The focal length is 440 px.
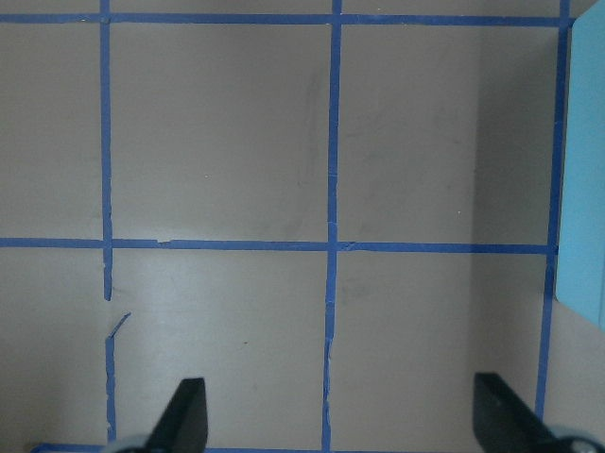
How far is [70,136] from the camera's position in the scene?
473 millimetres

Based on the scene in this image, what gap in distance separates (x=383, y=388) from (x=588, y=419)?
0.24 m

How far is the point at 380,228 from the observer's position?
1.577 feet

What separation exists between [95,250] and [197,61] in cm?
23.5

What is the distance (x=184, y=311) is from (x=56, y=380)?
17.1cm

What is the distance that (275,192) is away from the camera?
0.48 meters

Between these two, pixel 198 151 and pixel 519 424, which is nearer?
pixel 519 424

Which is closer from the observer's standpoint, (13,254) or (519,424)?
(519,424)

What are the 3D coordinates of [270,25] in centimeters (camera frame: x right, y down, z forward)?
(-4.0, -21.0, 46.1)

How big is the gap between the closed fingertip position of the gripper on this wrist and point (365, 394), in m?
0.37

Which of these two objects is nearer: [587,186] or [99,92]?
[587,186]

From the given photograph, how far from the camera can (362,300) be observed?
0.49 meters

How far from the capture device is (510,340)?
0.49 m

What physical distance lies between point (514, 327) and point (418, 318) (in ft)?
0.36

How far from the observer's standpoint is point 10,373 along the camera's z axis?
498 mm

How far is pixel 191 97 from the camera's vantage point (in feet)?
1.54

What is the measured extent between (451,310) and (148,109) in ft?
1.31

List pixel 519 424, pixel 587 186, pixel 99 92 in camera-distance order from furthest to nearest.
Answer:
pixel 99 92, pixel 587 186, pixel 519 424

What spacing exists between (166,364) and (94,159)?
24.2cm

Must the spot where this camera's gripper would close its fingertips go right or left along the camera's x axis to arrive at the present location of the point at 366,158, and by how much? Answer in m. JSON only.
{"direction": "right", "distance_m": 0.052}

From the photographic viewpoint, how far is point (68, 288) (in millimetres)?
488

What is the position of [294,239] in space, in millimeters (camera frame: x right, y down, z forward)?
(-15, 17, 483)

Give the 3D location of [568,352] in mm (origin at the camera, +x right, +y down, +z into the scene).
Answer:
(295, 146, 492)

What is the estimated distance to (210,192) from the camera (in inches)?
18.82

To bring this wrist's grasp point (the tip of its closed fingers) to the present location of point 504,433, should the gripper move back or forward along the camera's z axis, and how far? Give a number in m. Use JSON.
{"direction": "back", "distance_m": 0.037}

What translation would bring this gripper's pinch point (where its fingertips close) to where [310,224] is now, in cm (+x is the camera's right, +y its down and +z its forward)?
(-0.8, -5.9, 32.1)

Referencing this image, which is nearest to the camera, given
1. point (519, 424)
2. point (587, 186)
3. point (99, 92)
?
point (519, 424)
